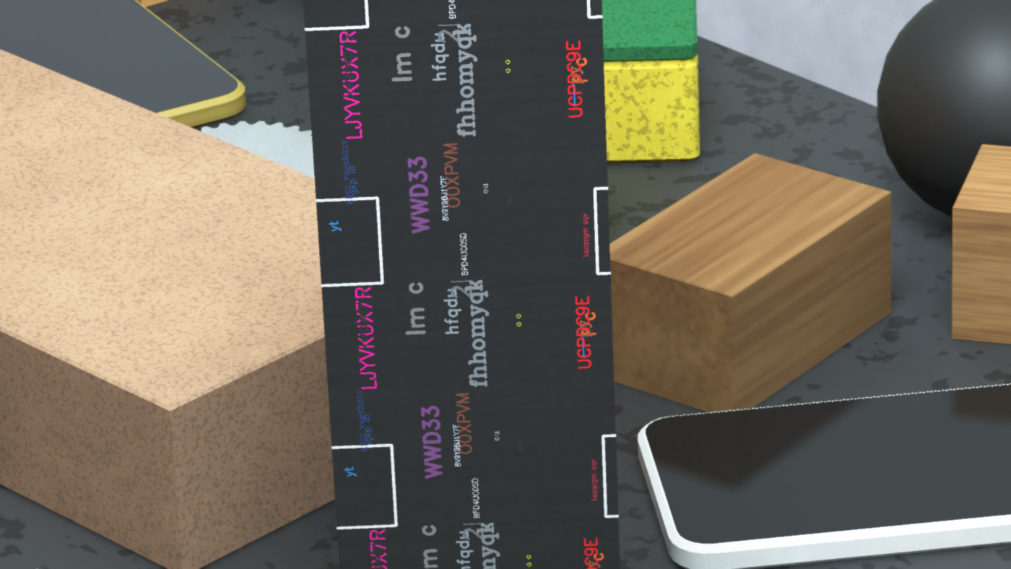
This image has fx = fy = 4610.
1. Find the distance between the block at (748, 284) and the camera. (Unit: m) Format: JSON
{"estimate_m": 1.21}
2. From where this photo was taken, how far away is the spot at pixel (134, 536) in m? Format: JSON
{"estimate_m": 1.17}
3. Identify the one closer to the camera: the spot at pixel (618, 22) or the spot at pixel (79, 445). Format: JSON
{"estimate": "spot at pixel (79, 445)"}
